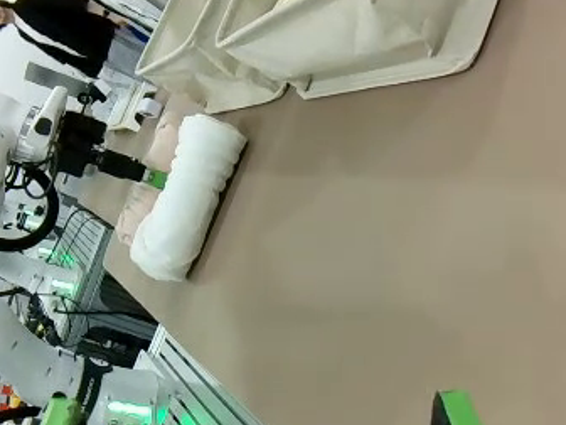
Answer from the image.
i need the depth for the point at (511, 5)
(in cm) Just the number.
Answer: 43.6
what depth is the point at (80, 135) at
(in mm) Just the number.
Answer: 844
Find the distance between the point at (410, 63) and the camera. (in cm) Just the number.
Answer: 48.3
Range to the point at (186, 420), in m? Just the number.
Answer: 0.935
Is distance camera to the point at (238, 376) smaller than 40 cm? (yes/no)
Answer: no
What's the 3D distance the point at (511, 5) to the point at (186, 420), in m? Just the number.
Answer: 0.778
